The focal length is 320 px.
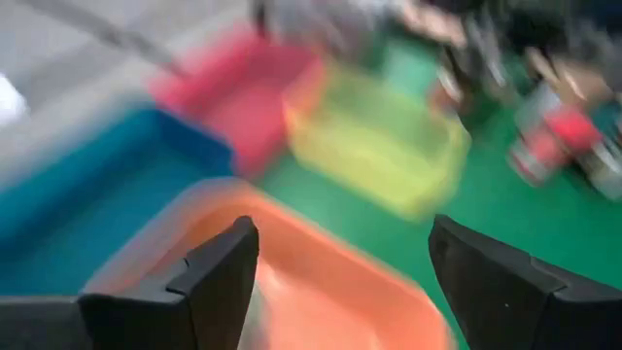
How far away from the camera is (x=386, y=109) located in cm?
41.6

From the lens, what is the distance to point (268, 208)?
247 millimetres

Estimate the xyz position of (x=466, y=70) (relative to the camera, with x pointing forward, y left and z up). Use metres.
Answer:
(0.409, -0.200, 0.140)

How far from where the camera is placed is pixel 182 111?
37.6 cm

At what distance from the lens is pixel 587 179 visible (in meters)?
0.437

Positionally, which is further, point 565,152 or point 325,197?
point 565,152

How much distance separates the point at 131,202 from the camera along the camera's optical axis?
0.987ft

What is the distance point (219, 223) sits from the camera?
28.1cm

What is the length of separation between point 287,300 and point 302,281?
2.1 cm

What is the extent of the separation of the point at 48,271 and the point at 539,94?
58.9cm

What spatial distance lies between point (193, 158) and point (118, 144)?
80 mm

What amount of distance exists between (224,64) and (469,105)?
13.83 inches

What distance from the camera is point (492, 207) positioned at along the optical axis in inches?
15.01

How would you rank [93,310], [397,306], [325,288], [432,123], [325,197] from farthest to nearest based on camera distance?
[432,123], [325,197], [325,288], [397,306], [93,310]

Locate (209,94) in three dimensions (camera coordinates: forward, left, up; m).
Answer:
(0.401, 0.133, 0.106)

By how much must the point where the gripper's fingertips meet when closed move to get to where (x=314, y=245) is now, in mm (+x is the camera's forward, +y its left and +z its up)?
(141, 10, -35)

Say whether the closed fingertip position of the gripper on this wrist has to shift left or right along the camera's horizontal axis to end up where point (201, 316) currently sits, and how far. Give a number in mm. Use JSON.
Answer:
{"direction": "left", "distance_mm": 33}

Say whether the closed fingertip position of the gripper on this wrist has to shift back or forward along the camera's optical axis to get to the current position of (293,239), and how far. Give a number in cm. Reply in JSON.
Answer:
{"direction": "forward", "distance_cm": 14.9}

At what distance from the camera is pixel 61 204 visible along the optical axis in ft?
0.941

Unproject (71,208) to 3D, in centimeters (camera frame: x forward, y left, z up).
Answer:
(28.7, 22.4, -2.8)

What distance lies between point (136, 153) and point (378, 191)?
263 millimetres

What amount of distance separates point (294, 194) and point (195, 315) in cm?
28.0

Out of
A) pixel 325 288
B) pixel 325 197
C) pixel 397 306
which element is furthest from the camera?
pixel 325 197

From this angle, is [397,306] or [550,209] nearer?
[397,306]

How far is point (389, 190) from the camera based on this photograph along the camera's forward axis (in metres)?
0.342

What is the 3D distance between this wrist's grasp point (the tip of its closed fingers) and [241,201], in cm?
16.3

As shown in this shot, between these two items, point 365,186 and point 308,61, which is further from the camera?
point 308,61
